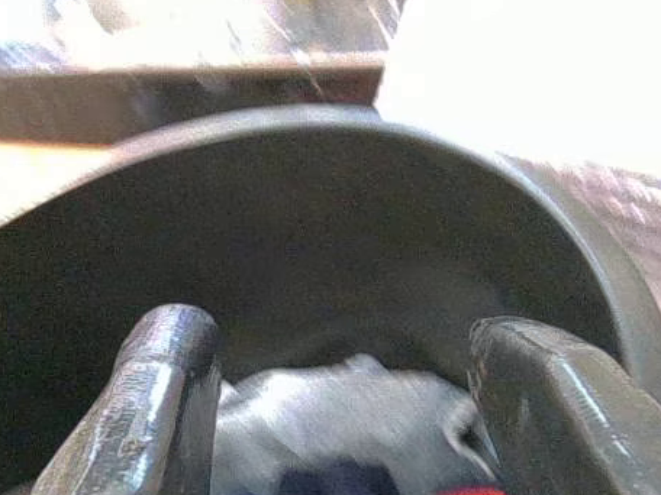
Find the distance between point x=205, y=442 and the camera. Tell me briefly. Close to 79 mm.
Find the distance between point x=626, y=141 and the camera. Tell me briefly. Close to 207 mm.
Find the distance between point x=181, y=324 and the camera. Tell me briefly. Close to 85 mm.
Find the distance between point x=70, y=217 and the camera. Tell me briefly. Close to 269 mm.
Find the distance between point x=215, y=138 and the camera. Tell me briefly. Close to 252 mm.
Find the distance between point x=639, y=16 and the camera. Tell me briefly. Close to 189 mm.
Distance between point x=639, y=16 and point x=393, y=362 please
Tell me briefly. Somewhere around 196 mm.
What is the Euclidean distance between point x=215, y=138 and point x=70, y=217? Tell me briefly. About 81 mm, straight-line.
